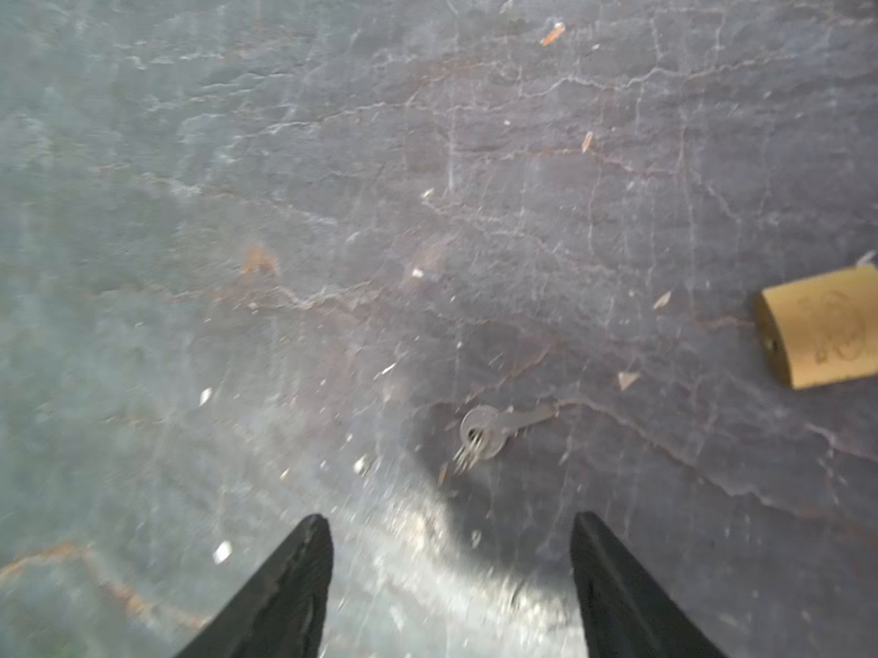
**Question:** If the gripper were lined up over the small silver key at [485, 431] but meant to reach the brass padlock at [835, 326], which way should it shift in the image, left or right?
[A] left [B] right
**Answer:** [B]

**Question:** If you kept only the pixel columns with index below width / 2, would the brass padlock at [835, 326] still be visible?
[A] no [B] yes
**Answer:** [A]

